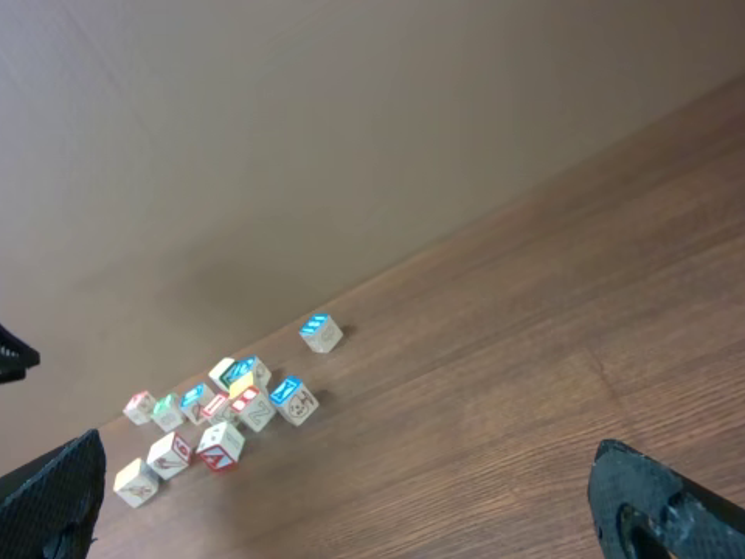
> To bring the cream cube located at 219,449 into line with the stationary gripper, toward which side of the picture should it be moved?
right
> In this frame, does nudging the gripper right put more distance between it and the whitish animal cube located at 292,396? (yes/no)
yes
